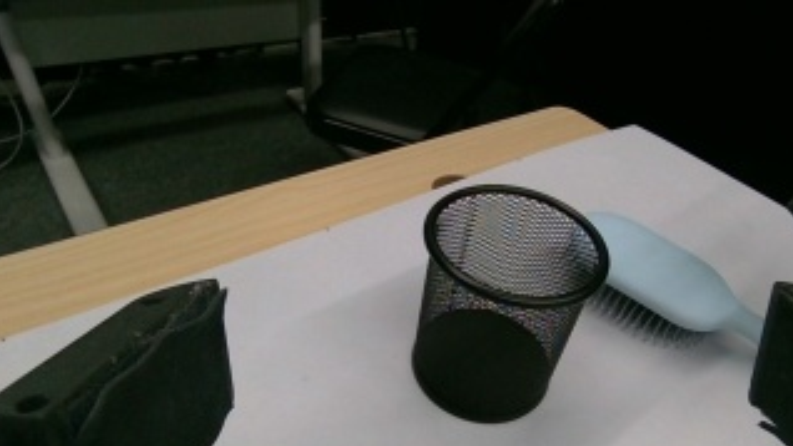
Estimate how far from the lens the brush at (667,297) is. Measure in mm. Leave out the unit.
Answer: 339
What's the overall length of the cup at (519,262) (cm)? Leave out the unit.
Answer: 12.7
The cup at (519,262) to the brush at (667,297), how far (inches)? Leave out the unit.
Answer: 4.1
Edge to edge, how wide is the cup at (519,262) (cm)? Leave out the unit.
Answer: 7.6
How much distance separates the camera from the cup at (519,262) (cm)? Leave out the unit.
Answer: 30.8
